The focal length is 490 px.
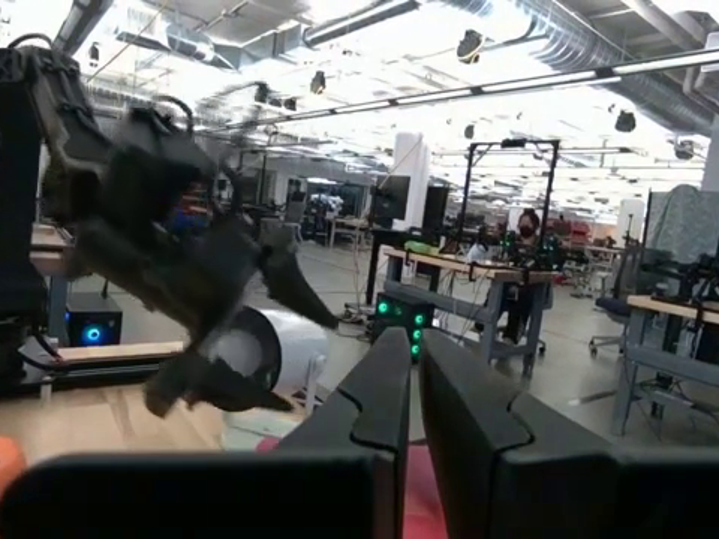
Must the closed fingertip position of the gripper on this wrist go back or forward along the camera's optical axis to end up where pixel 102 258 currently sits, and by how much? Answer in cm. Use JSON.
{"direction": "forward", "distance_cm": 27.3}

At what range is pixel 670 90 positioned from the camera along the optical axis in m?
5.012

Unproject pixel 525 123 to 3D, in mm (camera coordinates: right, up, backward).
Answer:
(1952, 1720, -5666)

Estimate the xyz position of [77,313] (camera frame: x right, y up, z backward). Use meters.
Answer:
(-1.397, -0.219, -2.437)

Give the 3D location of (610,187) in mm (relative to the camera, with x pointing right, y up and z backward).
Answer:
(2907, 945, -5536)

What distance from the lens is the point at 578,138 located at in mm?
5584

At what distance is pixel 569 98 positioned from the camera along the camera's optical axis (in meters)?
5.518

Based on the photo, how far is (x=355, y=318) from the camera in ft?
14.011

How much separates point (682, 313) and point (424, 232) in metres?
2.134

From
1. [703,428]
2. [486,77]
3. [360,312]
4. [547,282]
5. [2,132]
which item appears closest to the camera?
[2,132]

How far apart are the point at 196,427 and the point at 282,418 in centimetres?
10.4

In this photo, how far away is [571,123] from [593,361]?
2.839m

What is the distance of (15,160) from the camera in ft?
1.902

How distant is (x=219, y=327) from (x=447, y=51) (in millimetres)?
5627

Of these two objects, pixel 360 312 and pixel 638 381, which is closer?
pixel 638 381

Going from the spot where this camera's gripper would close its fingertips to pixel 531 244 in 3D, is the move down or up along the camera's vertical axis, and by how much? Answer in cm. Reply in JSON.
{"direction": "up", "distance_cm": 21.3}

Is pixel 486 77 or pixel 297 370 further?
pixel 486 77

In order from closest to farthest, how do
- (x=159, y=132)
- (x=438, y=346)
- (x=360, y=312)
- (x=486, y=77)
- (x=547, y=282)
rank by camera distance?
(x=438, y=346) → (x=159, y=132) → (x=547, y=282) → (x=360, y=312) → (x=486, y=77)

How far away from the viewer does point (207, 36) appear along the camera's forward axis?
564.9cm

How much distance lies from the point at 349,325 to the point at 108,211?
3.957 meters

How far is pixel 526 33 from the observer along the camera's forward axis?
4256 millimetres

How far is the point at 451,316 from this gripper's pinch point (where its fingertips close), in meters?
3.825

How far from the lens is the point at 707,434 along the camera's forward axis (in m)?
2.782

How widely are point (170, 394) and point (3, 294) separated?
1.308 ft

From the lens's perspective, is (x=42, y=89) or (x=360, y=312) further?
(x=360, y=312)

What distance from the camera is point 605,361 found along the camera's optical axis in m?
4.319

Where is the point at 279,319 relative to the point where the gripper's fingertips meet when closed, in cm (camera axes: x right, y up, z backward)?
(-9.8, -3.5, -41.4)
